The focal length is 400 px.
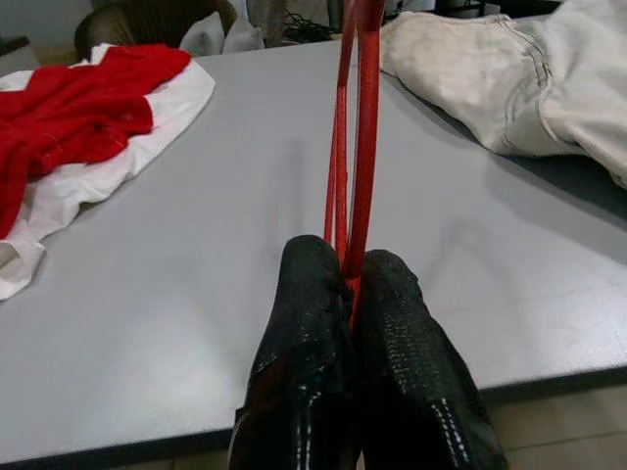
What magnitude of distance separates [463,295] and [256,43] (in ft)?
4.047

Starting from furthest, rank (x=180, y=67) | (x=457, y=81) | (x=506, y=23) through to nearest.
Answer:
(x=180, y=67)
(x=506, y=23)
(x=457, y=81)

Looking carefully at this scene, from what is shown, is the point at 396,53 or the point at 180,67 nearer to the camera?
the point at 396,53

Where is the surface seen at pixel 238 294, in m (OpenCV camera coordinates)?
(-0.039, 0.034, 0.222)

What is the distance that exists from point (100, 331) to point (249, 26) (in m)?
1.381

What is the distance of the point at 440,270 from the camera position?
22.0cm

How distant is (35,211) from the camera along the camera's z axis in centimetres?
29.0

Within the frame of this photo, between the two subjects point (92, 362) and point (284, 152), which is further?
point (284, 152)

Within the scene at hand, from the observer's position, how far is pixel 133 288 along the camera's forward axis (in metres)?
0.233

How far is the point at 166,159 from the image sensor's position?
375 millimetres

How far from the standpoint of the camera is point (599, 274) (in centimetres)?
20.4

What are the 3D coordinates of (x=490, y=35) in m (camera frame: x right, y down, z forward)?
(0.211, -0.228, 0.452)

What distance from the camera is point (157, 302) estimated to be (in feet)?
0.730

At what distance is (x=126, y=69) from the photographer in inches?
21.86

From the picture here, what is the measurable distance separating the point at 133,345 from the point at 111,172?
19.5 centimetres

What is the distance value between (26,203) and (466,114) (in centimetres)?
36.1

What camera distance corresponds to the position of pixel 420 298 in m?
0.075

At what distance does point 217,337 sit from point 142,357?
3.6cm

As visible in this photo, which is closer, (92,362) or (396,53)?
(92,362)

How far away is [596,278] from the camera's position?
0.202 meters

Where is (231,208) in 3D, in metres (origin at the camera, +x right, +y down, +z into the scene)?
(-0.057, -0.018, 0.294)

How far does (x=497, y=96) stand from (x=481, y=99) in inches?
0.51

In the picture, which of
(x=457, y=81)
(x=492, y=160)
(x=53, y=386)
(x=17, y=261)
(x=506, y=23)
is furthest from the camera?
(x=506, y=23)
